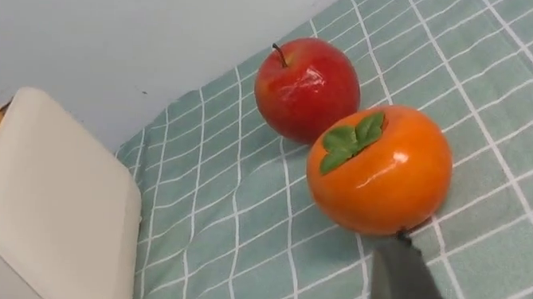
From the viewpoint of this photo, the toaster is 468 millimetres away.
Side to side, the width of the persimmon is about 81 millimetres.
